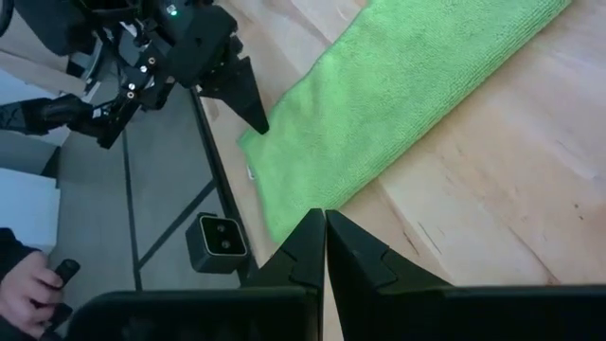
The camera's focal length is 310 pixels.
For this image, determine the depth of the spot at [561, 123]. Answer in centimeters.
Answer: About 17.9 centimeters.
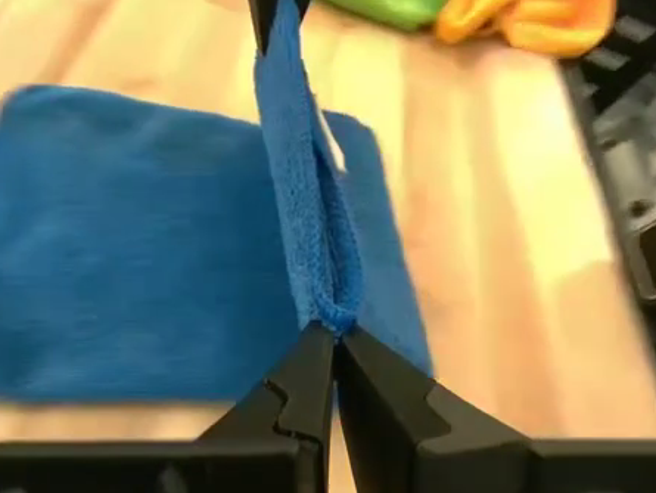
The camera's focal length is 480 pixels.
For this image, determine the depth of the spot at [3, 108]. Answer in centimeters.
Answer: About 19.4 centimeters.
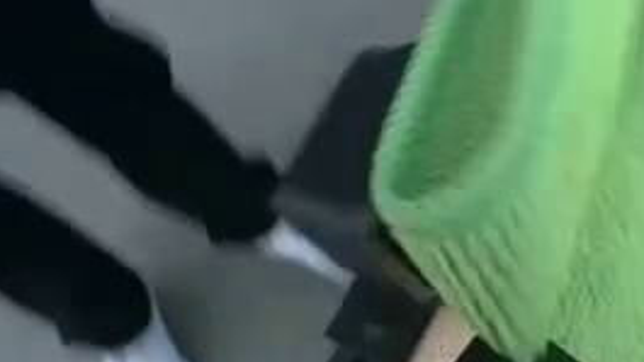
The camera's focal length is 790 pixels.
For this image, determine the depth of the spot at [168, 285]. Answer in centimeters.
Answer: About 124.9 centimeters.
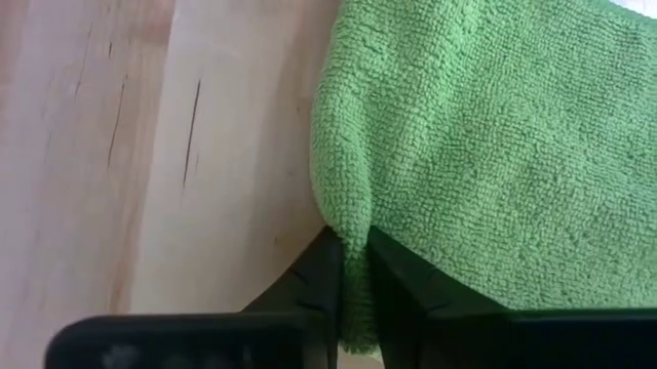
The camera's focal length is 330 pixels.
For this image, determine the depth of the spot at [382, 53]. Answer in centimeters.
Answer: About 10.6 centimeters.
